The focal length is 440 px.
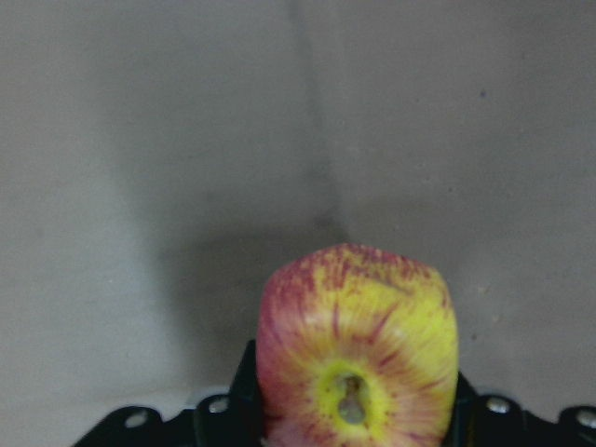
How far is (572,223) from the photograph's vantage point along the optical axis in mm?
161

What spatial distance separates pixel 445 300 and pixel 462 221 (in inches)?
1.78

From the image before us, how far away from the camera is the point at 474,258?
0.17m

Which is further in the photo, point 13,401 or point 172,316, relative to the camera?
point 13,401

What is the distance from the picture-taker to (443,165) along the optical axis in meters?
0.16

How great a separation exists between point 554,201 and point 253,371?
0.12 m

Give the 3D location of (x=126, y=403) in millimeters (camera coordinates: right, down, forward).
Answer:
(-84, 84, 202)

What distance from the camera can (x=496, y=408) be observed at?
0.10m

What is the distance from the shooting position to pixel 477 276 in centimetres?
16.9

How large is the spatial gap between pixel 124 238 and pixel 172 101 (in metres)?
0.06

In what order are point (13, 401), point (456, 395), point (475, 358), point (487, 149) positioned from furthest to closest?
point (13, 401), point (475, 358), point (487, 149), point (456, 395)

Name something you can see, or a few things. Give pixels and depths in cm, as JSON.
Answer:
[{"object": "apple", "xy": [359, 353], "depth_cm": 11.9}]

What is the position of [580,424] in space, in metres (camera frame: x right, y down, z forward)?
(0.062, 0.045, 0.097)

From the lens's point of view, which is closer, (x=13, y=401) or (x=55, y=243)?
(x=55, y=243)

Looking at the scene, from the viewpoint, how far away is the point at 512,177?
0.16 meters

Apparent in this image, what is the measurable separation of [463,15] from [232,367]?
165 millimetres

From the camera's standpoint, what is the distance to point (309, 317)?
0.12 metres

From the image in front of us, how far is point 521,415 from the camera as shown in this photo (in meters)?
0.10
